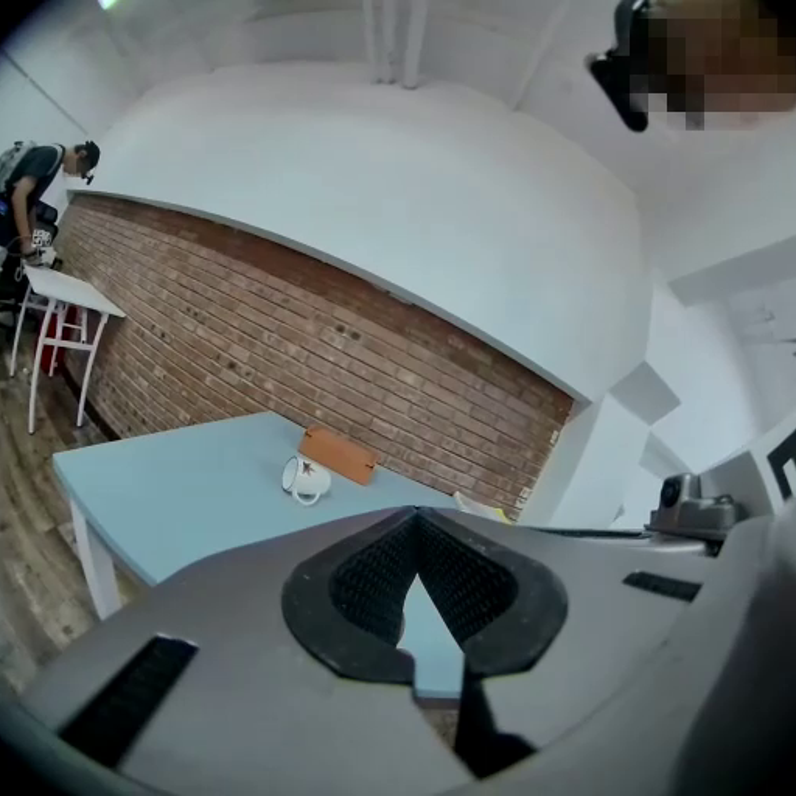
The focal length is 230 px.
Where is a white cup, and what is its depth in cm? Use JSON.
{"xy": [303, 476], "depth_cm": 45.8}
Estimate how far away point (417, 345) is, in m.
0.958
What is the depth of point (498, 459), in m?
0.995
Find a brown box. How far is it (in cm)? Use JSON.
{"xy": [338, 454], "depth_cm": 68.4}
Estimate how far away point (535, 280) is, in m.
0.854
